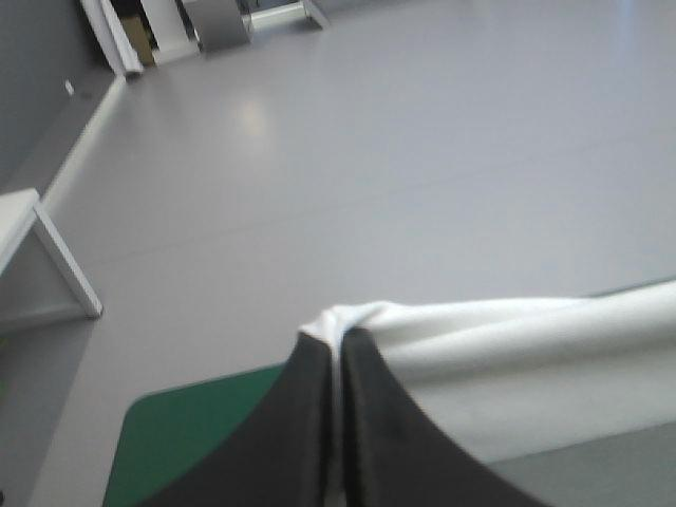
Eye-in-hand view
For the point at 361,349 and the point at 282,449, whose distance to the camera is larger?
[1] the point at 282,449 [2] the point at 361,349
[2]
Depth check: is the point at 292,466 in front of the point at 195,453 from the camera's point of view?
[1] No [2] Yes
[2]
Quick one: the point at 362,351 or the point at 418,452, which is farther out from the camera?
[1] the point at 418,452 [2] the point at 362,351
[2]
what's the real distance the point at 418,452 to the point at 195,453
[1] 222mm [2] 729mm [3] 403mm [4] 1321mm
[2]
